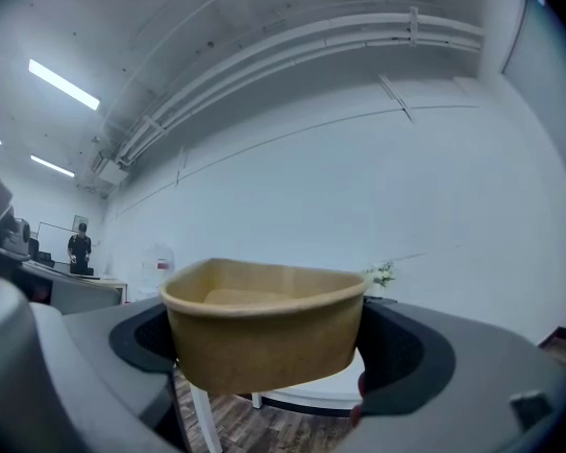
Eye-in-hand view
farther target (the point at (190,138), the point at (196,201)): point at (190,138)
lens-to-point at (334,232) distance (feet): 3.4
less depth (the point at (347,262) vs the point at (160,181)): point at (347,262)
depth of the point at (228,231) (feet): 4.4
